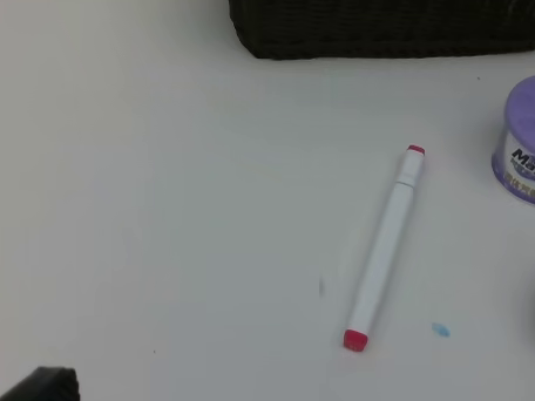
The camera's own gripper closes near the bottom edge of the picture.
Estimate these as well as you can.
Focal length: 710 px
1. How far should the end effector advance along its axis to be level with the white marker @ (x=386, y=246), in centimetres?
Something like 39.0 centimetres.
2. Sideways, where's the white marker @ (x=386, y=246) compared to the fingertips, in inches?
That's 2.9 inches to the right.
